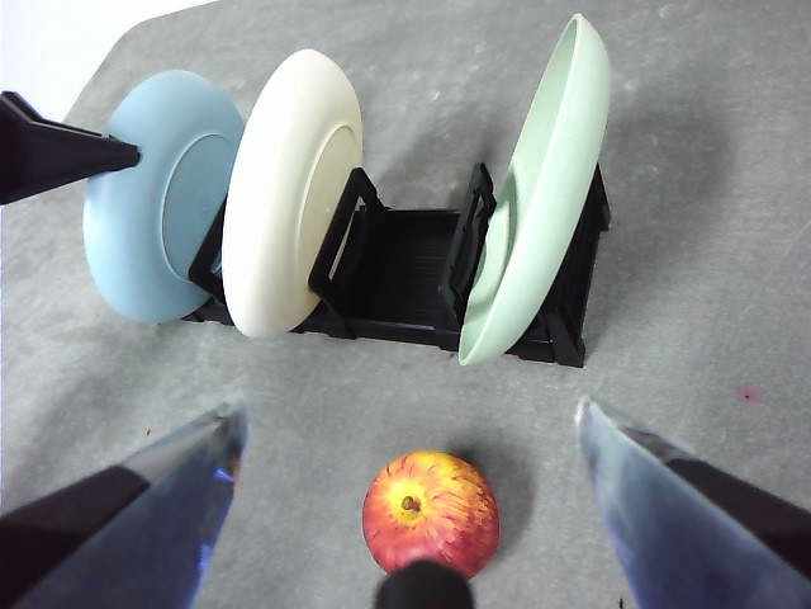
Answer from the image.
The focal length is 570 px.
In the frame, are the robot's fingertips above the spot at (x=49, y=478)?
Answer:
Yes.
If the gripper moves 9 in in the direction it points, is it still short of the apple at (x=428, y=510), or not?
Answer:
No.
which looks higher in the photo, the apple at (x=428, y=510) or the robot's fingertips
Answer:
The robot's fingertips.
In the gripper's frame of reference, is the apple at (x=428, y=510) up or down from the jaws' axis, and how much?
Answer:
5.3 in down.
